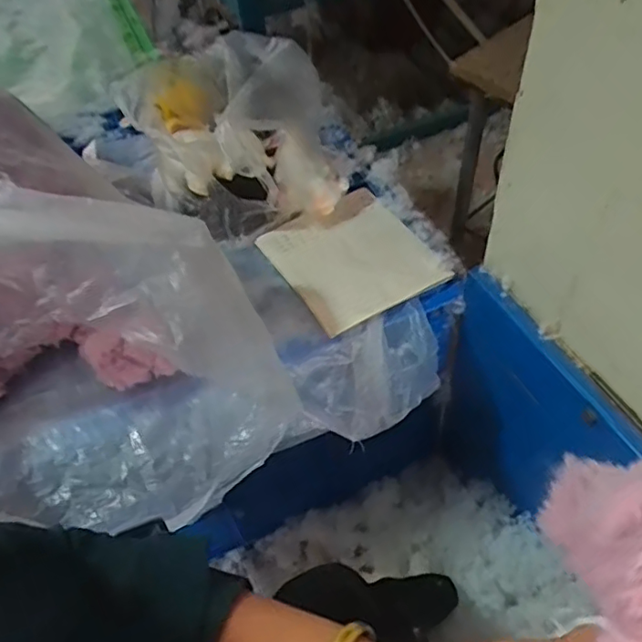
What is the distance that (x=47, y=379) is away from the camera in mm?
622

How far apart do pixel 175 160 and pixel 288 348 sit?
0.795 feet

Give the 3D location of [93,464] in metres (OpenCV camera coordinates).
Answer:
(-0.219, 0.139, 0.569)

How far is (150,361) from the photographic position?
23.82 inches

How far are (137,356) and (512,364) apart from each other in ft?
1.414

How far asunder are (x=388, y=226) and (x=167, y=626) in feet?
1.693

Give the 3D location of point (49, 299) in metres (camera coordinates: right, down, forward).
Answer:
(-0.224, -0.018, 0.487)

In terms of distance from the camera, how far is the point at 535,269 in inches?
23.18

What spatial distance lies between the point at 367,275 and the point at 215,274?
211 millimetres

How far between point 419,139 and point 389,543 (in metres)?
1.245

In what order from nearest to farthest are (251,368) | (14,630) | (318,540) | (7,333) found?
(14,630) < (7,333) < (251,368) < (318,540)

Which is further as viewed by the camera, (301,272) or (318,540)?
(318,540)

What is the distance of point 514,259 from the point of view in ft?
1.987

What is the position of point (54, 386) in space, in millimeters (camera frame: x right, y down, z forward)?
(-282, 69, 624)

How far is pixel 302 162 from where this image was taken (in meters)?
0.722

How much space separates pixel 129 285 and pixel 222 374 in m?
0.131

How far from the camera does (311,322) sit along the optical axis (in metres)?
0.652

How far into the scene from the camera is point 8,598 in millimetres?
268

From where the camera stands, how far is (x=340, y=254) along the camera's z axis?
0.705 metres

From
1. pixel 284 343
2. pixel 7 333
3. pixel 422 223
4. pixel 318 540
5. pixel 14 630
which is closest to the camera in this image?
pixel 14 630

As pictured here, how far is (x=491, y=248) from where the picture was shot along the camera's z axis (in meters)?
0.622

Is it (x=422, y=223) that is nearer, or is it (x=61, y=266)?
(x=61, y=266)

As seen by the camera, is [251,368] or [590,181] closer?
[590,181]
